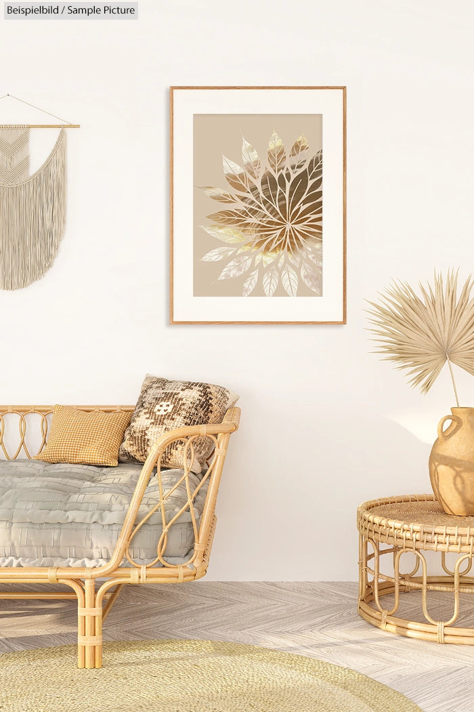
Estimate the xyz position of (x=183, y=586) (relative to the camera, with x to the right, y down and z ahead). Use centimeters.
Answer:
(-22, 96, 282)

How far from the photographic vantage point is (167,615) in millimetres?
2486

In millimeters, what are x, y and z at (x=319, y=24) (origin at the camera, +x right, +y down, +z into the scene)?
(355, -1431, 2920)

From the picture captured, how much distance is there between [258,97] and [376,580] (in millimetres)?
2015

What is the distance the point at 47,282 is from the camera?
2963 mm

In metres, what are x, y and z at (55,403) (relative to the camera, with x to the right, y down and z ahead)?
(-0.80, 0.21, 2.97)

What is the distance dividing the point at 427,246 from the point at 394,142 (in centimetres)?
47

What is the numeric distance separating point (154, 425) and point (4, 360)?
829 mm

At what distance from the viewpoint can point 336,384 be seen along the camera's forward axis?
116 inches

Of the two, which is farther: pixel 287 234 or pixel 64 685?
pixel 287 234

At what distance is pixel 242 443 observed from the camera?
2.95 m

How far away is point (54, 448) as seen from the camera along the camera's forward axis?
269 cm

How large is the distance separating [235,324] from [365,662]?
4.72 ft

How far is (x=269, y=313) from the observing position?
294 centimetres

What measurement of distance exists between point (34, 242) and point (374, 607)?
6.70 ft

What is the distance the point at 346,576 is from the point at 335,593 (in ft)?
0.58

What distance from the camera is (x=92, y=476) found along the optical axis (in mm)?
2473

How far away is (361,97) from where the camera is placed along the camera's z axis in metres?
2.93

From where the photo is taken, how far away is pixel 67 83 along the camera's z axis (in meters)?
2.95

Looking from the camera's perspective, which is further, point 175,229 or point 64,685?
point 175,229
